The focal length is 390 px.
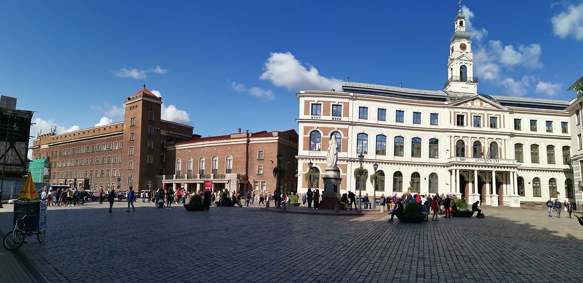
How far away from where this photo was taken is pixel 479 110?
192ft

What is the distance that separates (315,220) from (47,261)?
532 inches

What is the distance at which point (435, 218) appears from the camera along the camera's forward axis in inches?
944

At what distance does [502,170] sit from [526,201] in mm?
7143

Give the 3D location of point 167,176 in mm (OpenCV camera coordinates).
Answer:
(-23113, 6581, 72750)

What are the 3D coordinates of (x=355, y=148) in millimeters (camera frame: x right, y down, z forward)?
(9153, 961, 55906)

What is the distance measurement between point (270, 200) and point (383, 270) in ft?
137

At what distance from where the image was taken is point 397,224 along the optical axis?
1958 cm

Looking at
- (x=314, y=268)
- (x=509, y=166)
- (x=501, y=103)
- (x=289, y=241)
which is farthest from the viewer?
(x=501, y=103)

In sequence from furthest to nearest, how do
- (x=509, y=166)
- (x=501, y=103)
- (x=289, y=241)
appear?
(x=501, y=103) > (x=509, y=166) > (x=289, y=241)

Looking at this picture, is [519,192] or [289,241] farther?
[519,192]

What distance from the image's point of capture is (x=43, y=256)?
373 inches

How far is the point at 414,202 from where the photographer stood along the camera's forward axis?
20.9 m

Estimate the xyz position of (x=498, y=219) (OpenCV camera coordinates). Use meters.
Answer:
(13.63, 5.13, 25.72)

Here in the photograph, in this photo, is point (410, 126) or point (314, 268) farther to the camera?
point (410, 126)

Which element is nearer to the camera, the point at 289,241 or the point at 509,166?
the point at 289,241

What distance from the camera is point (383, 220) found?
22219 millimetres

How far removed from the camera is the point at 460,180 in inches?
2266

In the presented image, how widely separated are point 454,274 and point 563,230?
14382 millimetres

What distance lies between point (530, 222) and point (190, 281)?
23.5 m

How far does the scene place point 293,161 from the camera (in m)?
66.2

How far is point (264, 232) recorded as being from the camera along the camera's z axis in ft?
48.1

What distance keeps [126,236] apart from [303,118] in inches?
1684
